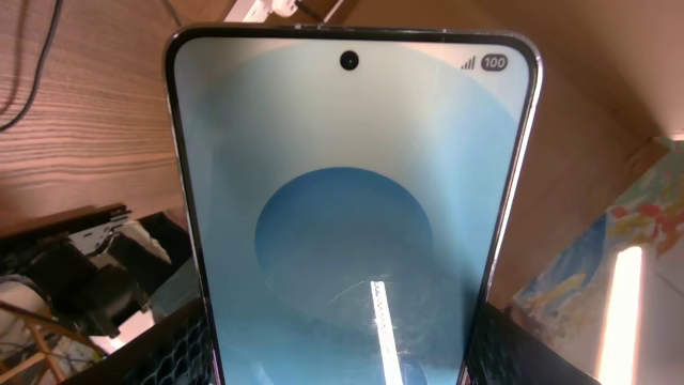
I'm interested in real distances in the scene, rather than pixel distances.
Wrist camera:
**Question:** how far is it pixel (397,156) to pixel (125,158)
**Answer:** 55.9 centimetres

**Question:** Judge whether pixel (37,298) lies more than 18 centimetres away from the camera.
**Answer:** yes

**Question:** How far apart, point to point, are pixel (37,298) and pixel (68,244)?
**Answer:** 7.6 centimetres

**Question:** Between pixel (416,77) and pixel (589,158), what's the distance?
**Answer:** 89.6 centimetres

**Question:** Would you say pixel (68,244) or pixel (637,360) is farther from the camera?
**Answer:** pixel (637,360)

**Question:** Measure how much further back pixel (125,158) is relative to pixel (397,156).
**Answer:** 44.3 centimetres

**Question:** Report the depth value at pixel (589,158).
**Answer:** 77.7 centimetres

